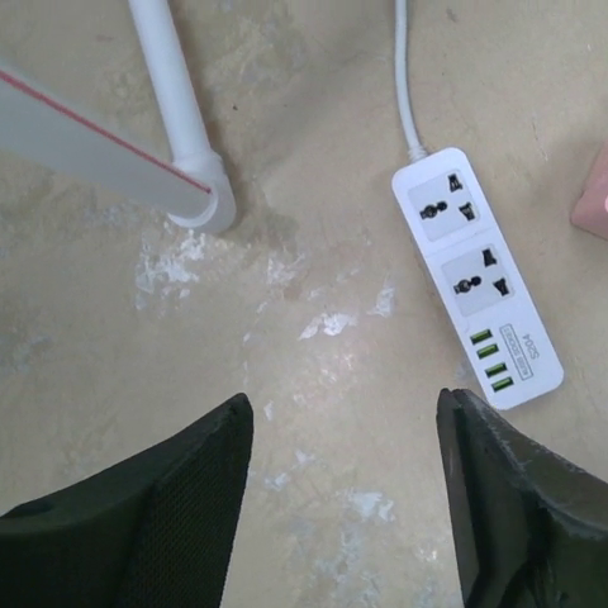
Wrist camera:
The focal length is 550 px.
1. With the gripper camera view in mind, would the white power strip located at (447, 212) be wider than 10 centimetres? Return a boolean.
False
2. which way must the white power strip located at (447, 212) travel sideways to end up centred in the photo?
left
